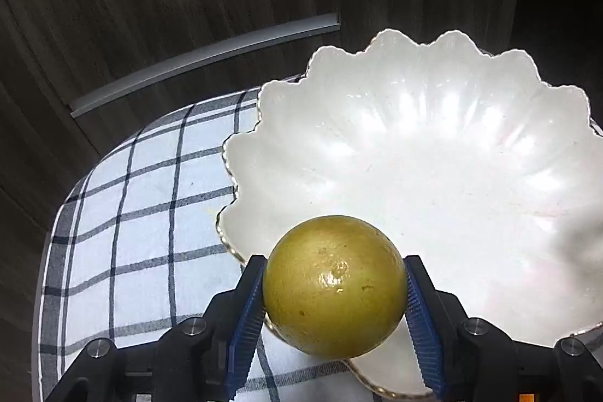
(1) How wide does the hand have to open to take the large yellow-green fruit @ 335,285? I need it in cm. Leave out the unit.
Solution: 4.2
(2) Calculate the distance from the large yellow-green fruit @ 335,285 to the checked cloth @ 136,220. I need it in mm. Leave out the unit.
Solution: 252
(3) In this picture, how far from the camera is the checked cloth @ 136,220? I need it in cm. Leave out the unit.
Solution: 26.3
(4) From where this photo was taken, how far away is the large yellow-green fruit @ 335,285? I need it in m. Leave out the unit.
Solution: 0.084
